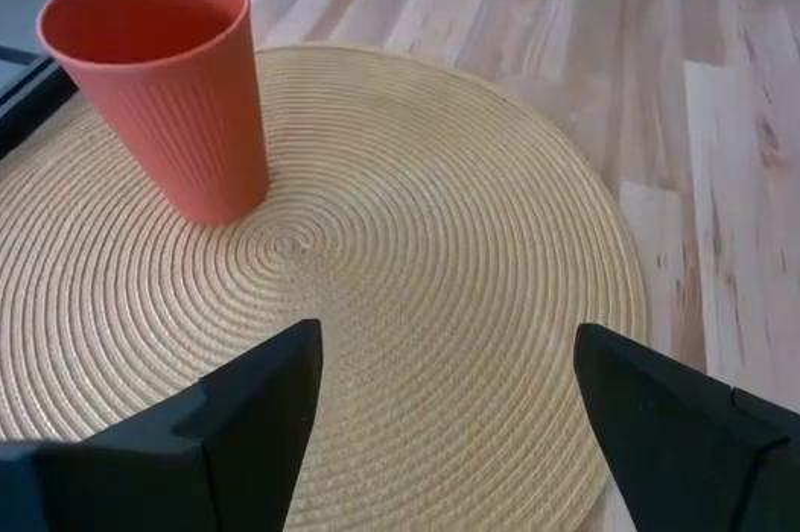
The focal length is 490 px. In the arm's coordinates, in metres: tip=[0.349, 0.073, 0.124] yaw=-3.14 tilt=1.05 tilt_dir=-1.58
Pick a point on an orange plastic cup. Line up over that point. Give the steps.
Orange plastic cup: at (148, 43)
Spot straight below the gripper: (433, 497)
Offset right in the picture ~ -0.138 m
Offset up in the picture ~ 0.174 m
Picture right, in the arm's axes = (cos(yaw), sin(yaw)) = (cos(-3.14), sin(-3.14)) = (-1.000, -0.002)
Picture up, in the arm's axes = (-sin(yaw), cos(yaw)) = (0.002, -1.000)
Move = offset right * picture right + offset up * picture up = -0.138 * (-1.000, -0.002) + 0.174 * (0.002, -1.000) = (0.138, -0.174) m
Target = tip + move = (0.349, 0.073) + (0.138, -0.174) = (0.487, -0.101) m
Length of the move = sqrt(0.138**2 + (-0.174)**2) = 0.222 m
Lined up before moving (within 0.02 m)? 0.222 >= 0.02, so no
